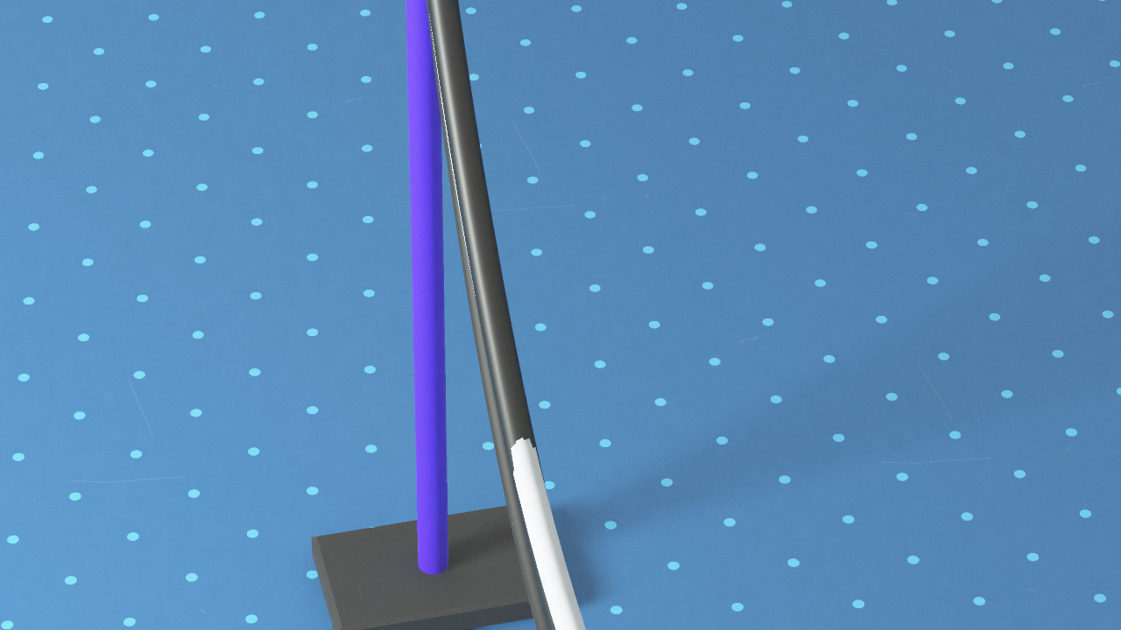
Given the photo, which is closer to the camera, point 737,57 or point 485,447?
point 485,447

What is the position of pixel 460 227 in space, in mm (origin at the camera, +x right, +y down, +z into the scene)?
(-40, -35, 1894)

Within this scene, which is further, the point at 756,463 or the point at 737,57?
the point at 737,57

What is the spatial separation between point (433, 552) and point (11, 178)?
1.188ft

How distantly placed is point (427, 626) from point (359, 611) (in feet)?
0.102

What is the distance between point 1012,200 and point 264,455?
1.323 feet

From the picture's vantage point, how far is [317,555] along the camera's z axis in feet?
7.036

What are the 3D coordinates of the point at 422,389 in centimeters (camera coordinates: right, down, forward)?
(-5.9, 3.2, 206.0)

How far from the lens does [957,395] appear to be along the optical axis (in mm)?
2244

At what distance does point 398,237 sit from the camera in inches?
91.61

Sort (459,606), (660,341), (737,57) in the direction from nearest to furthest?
(459,606)
(660,341)
(737,57)

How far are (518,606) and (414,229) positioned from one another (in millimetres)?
211

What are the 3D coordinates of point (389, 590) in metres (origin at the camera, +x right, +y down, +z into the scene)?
(-0.076, 0.122, 2.126)

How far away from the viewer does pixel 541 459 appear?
2.211 metres

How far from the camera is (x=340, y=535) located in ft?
7.060

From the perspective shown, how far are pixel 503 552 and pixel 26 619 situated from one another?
8.45 inches

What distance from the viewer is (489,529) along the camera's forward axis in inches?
84.84

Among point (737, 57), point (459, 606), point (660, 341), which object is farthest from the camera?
point (737, 57)

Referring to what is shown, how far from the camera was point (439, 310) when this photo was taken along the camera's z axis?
203.0 centimetres

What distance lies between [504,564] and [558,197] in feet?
0.893

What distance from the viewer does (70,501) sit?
2189 millimetres

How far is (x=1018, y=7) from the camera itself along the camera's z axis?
246.4 cm
